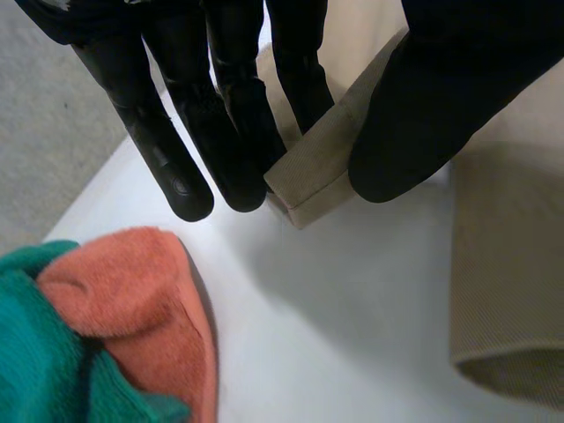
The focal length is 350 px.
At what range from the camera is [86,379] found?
18.1cm

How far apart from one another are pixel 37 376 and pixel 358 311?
0.557 ft

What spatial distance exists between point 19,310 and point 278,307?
0.17m

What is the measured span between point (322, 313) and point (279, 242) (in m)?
0.05

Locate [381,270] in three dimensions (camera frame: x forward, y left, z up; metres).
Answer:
(0.133, -0.038, -0.022)

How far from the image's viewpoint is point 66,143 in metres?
0.57

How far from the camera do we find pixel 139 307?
18.5 centimetres

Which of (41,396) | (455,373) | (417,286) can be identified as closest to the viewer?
(455,373)

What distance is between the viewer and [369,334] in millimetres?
121

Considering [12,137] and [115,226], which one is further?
[12,137]

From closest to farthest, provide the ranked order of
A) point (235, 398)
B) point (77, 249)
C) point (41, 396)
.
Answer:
point (235, 398) → point (41, 396) → point (77, 249)

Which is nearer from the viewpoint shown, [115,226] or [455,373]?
[455,373]

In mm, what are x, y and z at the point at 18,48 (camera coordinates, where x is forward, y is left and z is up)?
(505, 390, 244)

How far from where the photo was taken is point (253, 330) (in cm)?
15.6

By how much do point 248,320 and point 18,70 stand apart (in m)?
0.58

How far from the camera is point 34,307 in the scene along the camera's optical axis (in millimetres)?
209

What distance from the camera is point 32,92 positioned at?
529 millimetres

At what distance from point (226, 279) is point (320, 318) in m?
0.07

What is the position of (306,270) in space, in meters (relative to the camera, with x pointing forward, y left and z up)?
(0.157, -0.011, -0.025)

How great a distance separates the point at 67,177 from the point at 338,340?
612 mm

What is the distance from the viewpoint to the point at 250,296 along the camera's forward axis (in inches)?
6.66

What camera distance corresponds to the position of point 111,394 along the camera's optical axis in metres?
0.16

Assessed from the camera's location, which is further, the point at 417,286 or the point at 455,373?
the point at 417,286
